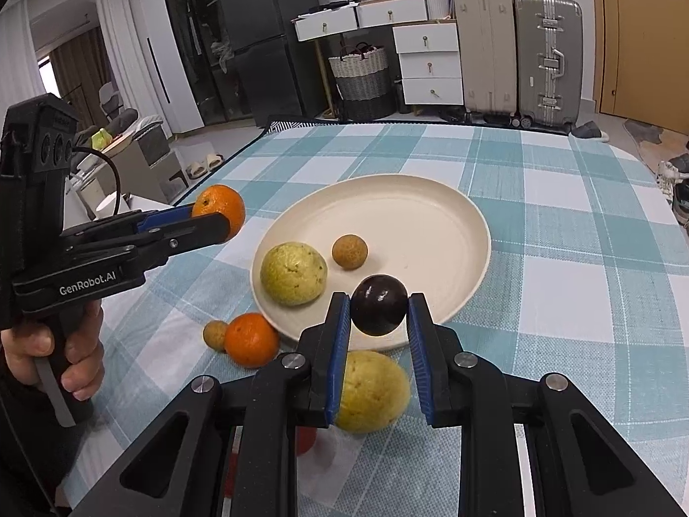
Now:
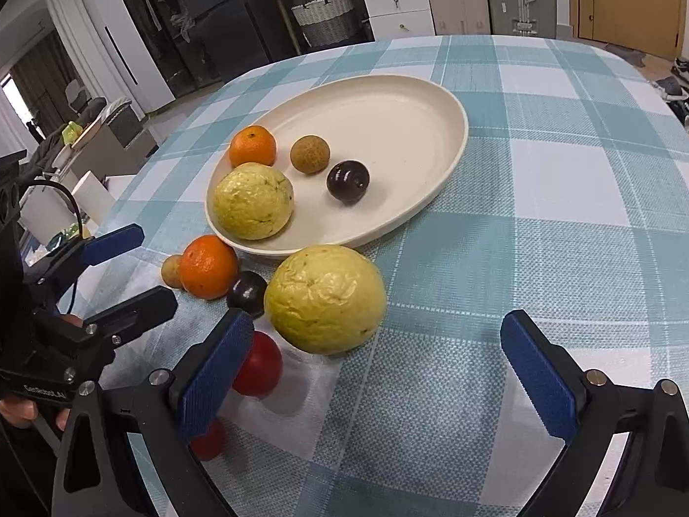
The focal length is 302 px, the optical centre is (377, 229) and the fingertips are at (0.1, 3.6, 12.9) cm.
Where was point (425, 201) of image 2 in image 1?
[448, 320]
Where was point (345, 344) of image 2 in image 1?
[375, 427]
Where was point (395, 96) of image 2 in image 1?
[428, 199]
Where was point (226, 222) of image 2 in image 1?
[271, 290]
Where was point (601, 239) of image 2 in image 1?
[586, 354]
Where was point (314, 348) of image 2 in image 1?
[350, 428]
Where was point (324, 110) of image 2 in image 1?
[362, 201]
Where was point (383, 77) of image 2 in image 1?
[418, 179]
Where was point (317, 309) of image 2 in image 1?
[361, 404]
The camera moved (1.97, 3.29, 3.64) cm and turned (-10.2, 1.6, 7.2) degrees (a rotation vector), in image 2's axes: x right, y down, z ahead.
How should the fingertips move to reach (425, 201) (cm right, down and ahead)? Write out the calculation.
In image 1: (448, 320)
Lens distortion: too large to triangulate
Depth ≈ 15.2 cm
Right of the camera = (x − centre x) × depth ÷ focal length = (425 − 377) × 15.2 ÷ 302 = 2.4 cm
Down from the camera = (y − centre y) × depth ÷ focal length = (201 − 229) × 15.2 ÷ 302 = -1.4 cm
Offset = (right, down, depth) − fingertips = (2.4, -1.4, 15.2) − (0.1, 3.6, 12.9) = (2.3, -5.0, 2.3) cm
Between the fingers? no
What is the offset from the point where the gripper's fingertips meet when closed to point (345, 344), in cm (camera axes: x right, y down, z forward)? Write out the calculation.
In image 1: (375, 427)
Lens distortion: too large to triangulate
Depth ≈ 11.6 cm
Right of the camera ≈ -1.3 cm
Down from the camera ≈ 4.7 cm
Offset = (right, down, depth) − fingertips = (-1.3, 4.7, 11.6) − (0.1, 3.6, 12.9) = (-1.4, 1.1, -1.3) cm
Between the fingers? yes
